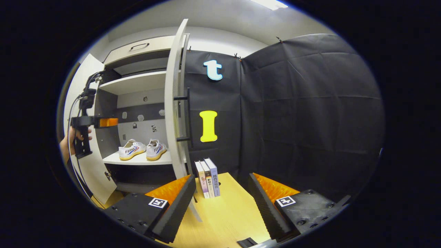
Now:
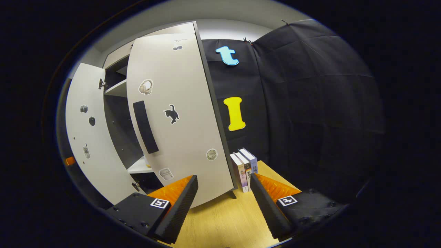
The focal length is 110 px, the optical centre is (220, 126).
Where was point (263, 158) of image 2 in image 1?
[232, 171]
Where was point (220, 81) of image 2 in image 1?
[200, 94]
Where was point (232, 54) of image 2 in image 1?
[218, 69]
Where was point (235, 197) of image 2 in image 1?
[196, 201]
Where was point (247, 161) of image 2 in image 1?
[208, 169]
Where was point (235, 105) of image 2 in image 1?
[210, 118]
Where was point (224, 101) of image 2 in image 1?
[200, 113]
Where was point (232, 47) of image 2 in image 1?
[220, 61]
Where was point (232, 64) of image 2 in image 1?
[215, 79]
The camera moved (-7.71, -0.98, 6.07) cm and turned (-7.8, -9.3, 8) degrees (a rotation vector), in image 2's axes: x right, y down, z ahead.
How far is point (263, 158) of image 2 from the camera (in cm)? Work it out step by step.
Match in image 1: (232, 171)
Lens distortion: too large to triangulate
Estimated depth ≈ 105.6 cm
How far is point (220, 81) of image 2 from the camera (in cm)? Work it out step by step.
Match in image 1: (200, 94)
Lens distortion: too large to triangulate
Estimated depth ≈ 78.6 cm
